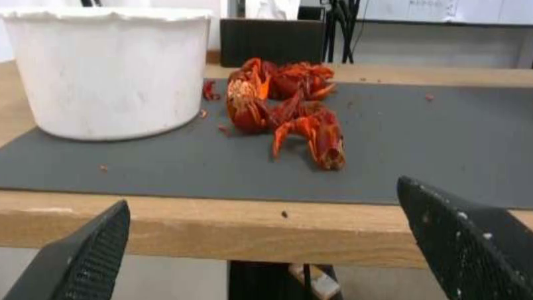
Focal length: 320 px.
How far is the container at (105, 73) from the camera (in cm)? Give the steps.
Physical size ~ 18.0 cm
Endpoints: (20, 73), (203, 73)
Size in pixels = 203 - 20 = 183 px
Distance from the camera = focal length * physical size / size in pixels = 320 * 18.0 / 183 = 31.5 cm
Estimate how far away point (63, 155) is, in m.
0.288
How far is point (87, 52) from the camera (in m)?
0.276
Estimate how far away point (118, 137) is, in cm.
31.3
